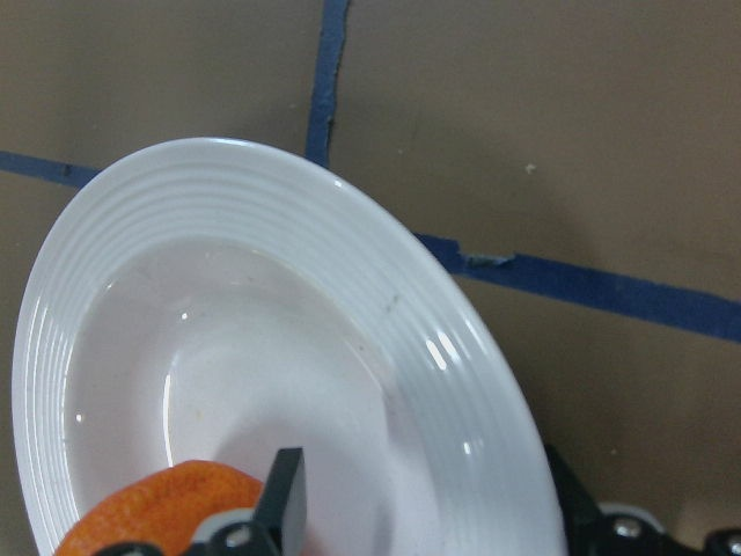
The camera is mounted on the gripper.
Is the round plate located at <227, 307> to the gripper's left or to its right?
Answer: left
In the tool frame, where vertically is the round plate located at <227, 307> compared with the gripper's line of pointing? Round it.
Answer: up 2 inches
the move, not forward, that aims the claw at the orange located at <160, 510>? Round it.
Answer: left 3 inches; down 0 inches
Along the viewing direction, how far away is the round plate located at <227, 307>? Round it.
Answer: 7 inches
